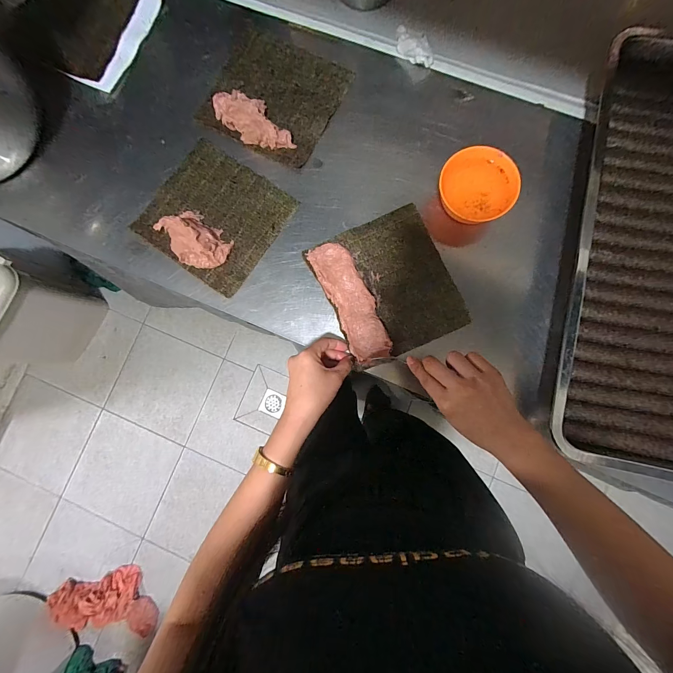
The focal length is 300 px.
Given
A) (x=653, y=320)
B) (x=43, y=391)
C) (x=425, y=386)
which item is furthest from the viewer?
(x=43, y=391)

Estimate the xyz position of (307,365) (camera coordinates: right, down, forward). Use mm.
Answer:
(-37, 36, 378)

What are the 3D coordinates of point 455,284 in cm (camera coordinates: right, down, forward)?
(17.5, -7.7, 44.5)

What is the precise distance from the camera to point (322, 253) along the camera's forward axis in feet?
1.47

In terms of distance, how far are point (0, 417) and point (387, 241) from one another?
1.71 metres

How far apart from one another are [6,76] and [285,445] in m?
0.63

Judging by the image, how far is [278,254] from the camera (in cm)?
45.9

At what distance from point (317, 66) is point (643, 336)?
0.62 metres

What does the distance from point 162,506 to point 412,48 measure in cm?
160.4

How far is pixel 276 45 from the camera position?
1.643ft

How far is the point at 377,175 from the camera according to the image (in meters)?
0.47

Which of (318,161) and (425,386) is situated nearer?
(425,386)

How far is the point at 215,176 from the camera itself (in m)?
0.48

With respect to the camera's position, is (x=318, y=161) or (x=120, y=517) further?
(x=120, y=517)

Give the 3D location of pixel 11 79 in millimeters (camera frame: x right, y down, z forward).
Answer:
(-458, -362, 424)

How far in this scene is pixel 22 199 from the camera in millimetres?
494

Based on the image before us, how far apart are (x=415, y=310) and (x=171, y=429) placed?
123.0 centimetres

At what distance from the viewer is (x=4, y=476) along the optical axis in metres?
1.26

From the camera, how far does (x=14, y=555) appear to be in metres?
1.23

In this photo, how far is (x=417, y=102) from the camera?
18.60 inches

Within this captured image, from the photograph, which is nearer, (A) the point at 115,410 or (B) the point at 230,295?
(B) the point at 230,295

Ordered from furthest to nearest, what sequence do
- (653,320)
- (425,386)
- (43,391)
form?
(43,391)
(653,320)
(425,386)

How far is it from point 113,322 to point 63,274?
25.0cm
